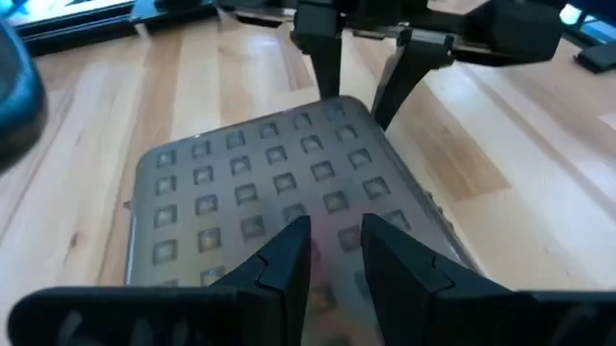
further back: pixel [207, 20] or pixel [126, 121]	Pixel [207, 20].
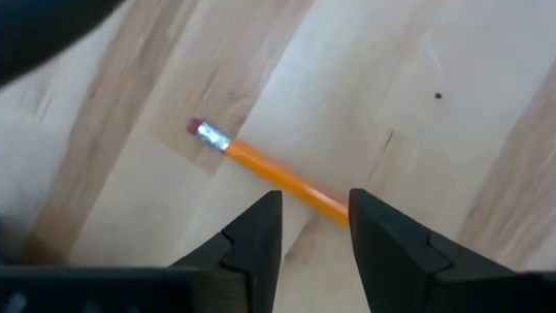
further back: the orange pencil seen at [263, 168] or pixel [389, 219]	The orange pencil seen at [263, 168].
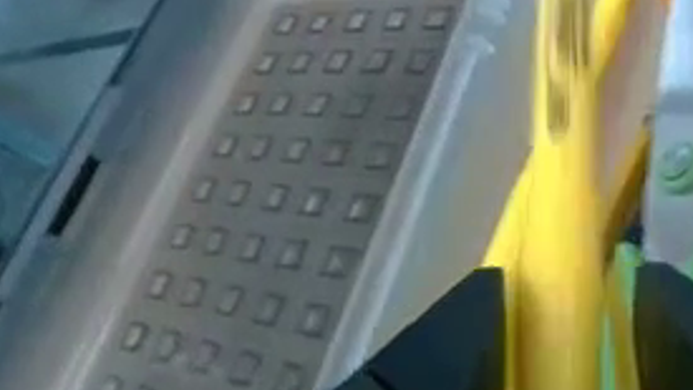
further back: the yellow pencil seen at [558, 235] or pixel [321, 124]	Pixel [321, 124].
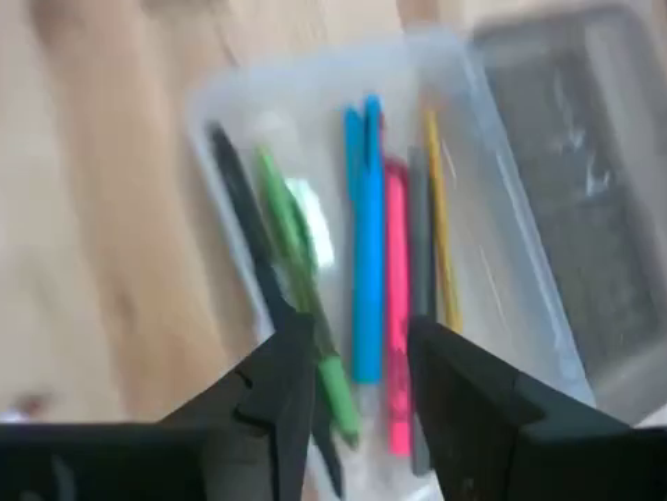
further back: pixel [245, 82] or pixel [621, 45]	Pixel [621, 45].
